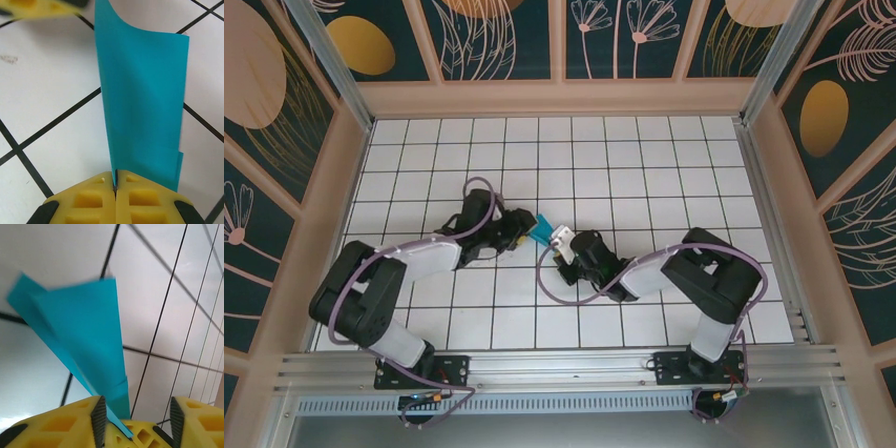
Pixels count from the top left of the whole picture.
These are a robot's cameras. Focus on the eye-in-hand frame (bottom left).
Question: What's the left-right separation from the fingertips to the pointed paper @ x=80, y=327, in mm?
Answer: Left by 41 millimeters.

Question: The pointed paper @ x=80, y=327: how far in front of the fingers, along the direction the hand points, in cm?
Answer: 5.4 centimeters.

